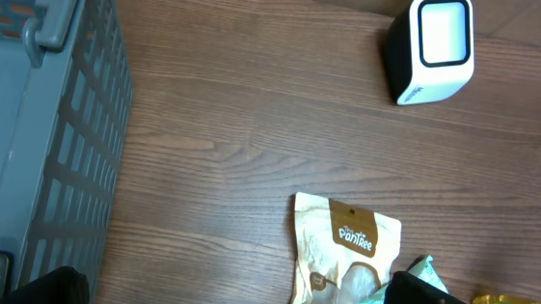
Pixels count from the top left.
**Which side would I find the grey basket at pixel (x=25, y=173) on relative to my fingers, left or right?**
left

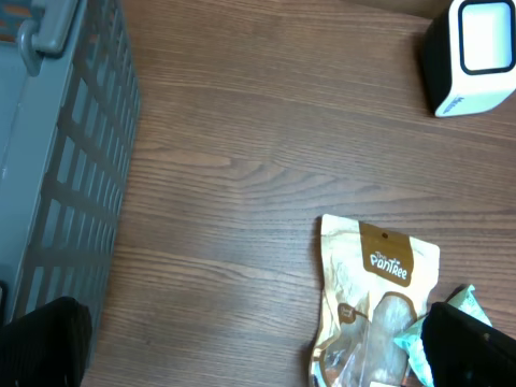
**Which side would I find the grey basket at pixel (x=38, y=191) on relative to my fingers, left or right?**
left

